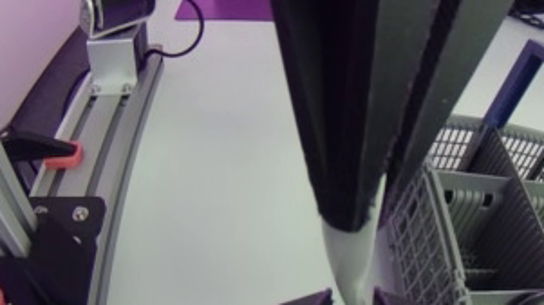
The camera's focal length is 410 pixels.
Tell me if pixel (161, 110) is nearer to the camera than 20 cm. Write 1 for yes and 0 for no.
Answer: 0
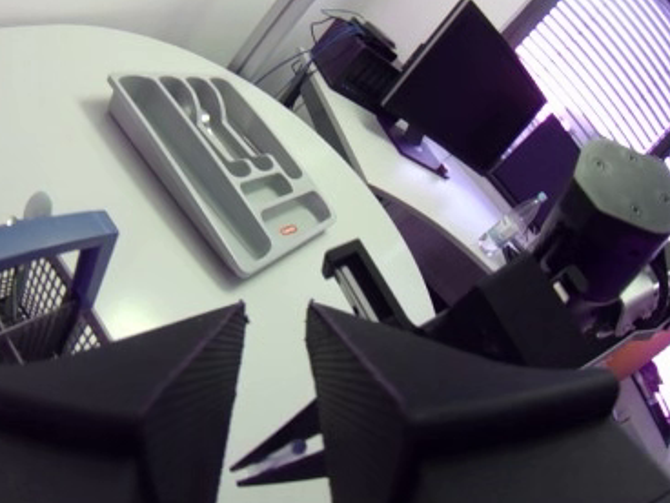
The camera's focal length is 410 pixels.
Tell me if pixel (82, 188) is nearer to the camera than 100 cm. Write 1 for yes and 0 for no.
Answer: 1
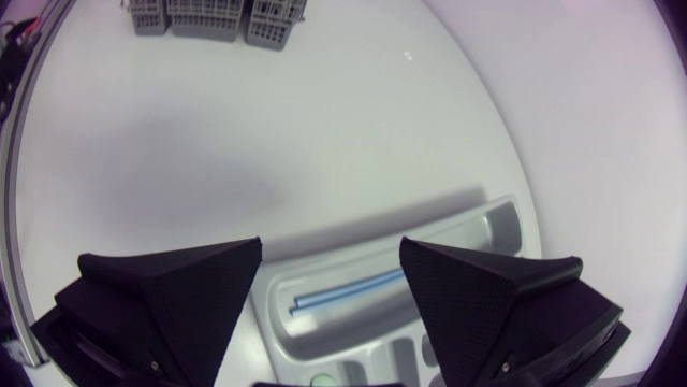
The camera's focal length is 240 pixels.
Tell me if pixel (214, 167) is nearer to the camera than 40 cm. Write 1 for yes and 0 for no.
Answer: 1
